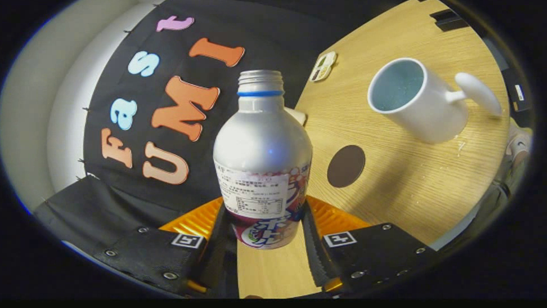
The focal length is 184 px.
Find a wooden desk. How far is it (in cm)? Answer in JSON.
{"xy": [400, 182], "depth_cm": 13.9}
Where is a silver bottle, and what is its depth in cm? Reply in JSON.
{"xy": [262, 154], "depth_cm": 9.0}
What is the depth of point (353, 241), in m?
0.062
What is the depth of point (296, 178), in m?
0.096
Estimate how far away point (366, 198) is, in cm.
17.7
